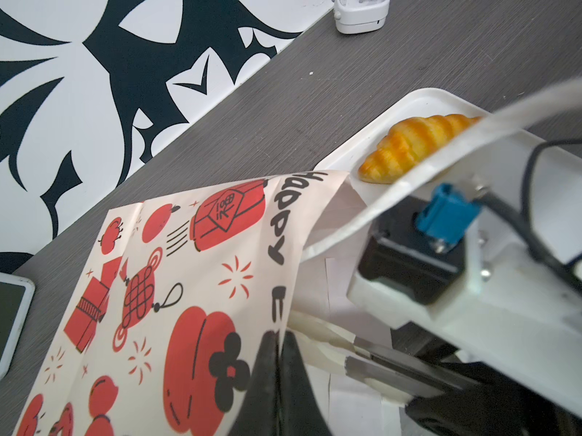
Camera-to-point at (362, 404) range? 21.2 centimeters.
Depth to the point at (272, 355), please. 8.0 centimeters.
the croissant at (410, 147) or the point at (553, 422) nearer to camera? The point at (553, 422).
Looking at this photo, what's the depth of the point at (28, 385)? 30.9 centimeters.
